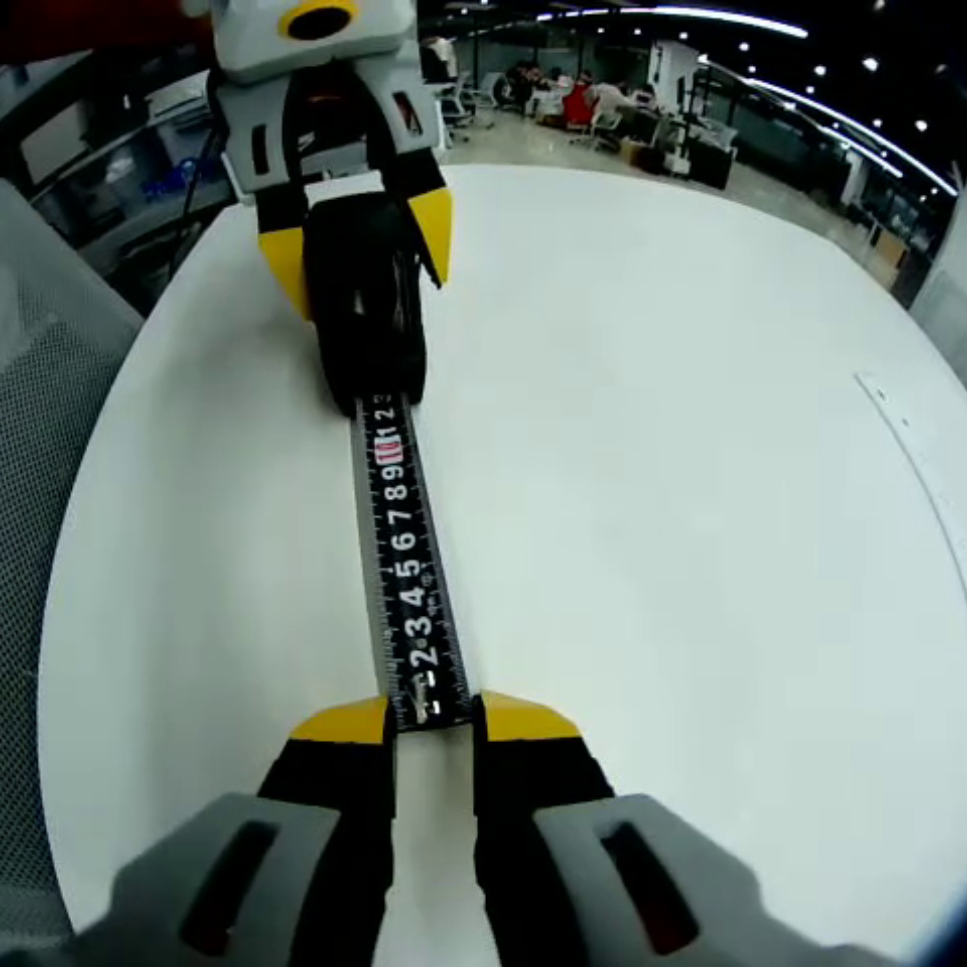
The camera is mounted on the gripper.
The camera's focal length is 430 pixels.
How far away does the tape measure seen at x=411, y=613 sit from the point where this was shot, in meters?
0.130

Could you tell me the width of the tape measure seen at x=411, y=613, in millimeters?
25

